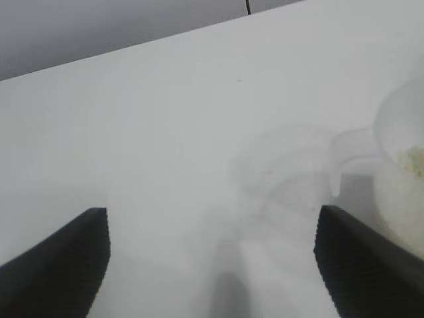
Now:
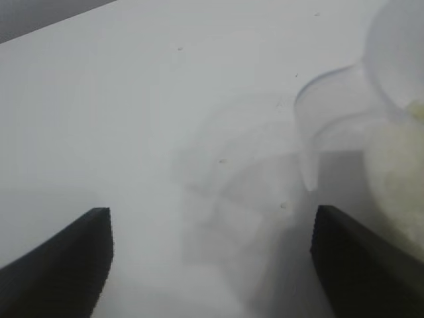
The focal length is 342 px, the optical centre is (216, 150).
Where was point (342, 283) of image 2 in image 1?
on the gripper
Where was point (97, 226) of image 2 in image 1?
on the gripper
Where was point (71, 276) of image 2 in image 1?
on the gripper
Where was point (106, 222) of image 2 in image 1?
on the gripper
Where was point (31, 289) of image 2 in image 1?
on the gripper
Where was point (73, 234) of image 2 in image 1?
on the gripper
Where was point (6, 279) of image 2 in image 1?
on the gripper
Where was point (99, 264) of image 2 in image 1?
on the gripper
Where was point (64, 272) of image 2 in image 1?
on the gripper
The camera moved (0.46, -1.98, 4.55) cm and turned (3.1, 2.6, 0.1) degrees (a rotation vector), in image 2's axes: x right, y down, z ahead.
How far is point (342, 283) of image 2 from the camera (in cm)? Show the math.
Match in image 1: it moves with the camera, so can't triangulate
Depth ≈ 10.2 cm
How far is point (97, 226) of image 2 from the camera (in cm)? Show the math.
Match in image 1: it moves with the camera, so can't triangulate
Depth ≈ 10.9 cm
